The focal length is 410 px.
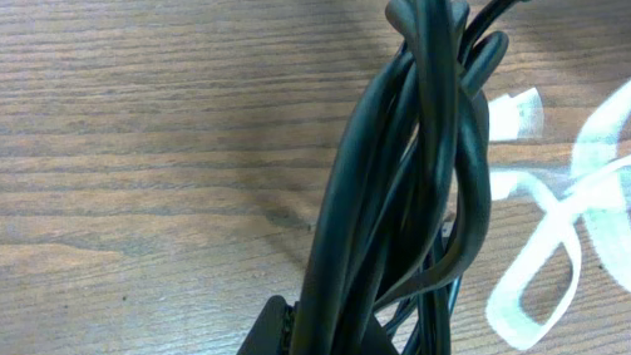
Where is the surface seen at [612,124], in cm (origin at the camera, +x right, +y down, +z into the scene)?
(19.8, -3.5, 26.6)

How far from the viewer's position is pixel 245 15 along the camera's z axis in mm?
253

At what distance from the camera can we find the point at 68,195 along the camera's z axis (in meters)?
0.222

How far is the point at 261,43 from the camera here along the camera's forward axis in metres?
0.251

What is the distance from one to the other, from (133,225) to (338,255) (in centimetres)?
19.2

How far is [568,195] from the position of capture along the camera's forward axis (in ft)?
0.829

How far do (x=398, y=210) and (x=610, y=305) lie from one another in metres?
0.248

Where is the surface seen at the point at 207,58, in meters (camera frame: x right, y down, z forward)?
(-0.065, -0.072, 0.245)

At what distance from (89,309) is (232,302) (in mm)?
74

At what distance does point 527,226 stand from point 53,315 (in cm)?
27.0

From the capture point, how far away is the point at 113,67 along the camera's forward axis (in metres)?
0.238

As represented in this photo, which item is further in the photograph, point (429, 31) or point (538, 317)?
point (538, 317)

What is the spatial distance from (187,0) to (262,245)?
0.515 feet

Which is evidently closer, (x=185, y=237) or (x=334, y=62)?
(x=185, y=237)

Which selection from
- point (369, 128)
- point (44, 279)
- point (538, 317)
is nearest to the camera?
point (369, 128)

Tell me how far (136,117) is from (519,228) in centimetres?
23.7

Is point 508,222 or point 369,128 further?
point 508,222

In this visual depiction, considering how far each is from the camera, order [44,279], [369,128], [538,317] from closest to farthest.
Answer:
1. [369,128]
2. [44,279]
3. [538,317]

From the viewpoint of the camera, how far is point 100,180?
0.225 m

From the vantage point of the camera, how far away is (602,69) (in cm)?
27.3

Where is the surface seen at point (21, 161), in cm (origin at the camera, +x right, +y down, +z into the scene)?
(-16.1, -0.9, 22.3)

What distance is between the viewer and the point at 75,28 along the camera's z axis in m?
0.240

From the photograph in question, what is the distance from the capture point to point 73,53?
0.237m
